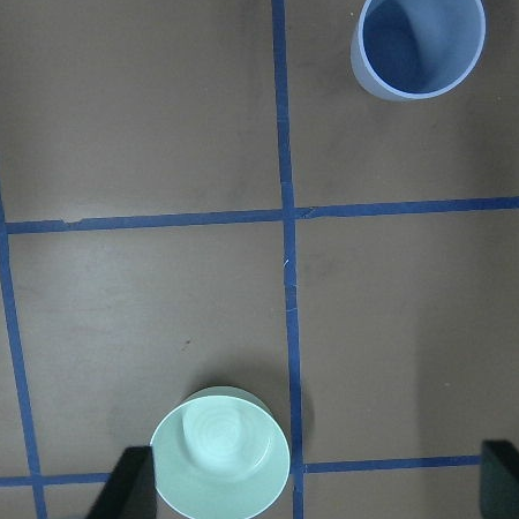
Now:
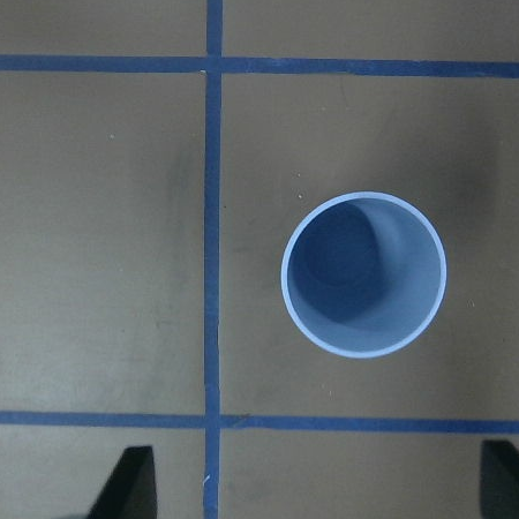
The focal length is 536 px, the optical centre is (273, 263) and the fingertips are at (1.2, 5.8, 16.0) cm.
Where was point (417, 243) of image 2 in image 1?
[459, 16]
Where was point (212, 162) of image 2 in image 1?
out of view
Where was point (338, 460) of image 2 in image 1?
[393, 239]
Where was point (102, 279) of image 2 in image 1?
[191, 98]
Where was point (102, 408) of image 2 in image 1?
[197, 209]
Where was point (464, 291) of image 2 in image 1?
[491, 88]
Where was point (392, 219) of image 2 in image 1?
[434, 4]
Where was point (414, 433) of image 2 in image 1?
[454, 211]
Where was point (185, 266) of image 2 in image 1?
[259, 83]
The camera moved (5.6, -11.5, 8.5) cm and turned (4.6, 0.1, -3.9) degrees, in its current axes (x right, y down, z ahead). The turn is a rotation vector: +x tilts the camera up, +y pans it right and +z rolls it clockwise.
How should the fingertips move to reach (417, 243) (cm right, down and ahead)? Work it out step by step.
Match in image 1: (459, 16)
Lens distortion: small
Without the rotation = (459, 16) rotated by (-4.6, -0.1, 3.9) degrees = (466, 79)
Parallax in y = 79 - 243 = -164 px
Pixels from centre = 79 - 263 = -184 px
Depth = (focal length * move down - pixels from centre * move ahead) / parallax = (536 * (-11.5) - (-184) * 8.5) / (-164) = (-6164 - (-1564)) / (-164) = -4600 / (-164) = 28.0 cm
Right of the camera = (x - centre x) * depth / focal length = (417 - 273) * 28.0 / 536 = 7.5 cm
Down from the camera = (y - centre y) * depth / focal length = (243 - 263) * 28.0 / 536 = -1.0 cm
From the fingertips = (right, down, depth) - fingertips = (7.5, -1.0, 28.0) - (1.2, 5.8, 16.0) = (6.3, -6.8, 12.0) cm
If I closed now, would that point be between the fingertips? no
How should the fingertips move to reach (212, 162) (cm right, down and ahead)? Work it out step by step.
Match in image 1: out of view, so can't triangulate
Depth by eye ~ 35.0 cm
Right of the camera = (x - centre x) * depth / focal length = (212 - 273) * 35.0 / 536 = -4.0 cm
Down from the camera = (y - centre y) * depth / focal length = (162 - 263) * 35.0 / 536 = -6.6 cm
From the fingertips = (right, down, depth) - fingertips = (-4.0, -6.6, 35.0) - (1.2, 5.8, 16.0) = (-5.2, -12.4, 19.0) cm
If I closed now, would that point be between the fingertips? no
